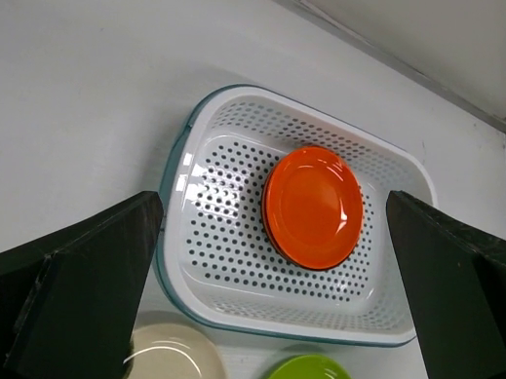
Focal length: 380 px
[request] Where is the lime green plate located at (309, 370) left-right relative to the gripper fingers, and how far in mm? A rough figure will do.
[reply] right: 33mm
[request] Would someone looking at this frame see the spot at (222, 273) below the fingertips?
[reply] yes
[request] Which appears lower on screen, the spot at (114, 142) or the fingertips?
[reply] the fingertips
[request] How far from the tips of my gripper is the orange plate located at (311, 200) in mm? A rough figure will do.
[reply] around 355mm
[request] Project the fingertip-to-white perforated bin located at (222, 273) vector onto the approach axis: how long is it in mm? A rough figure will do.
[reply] around 90mm
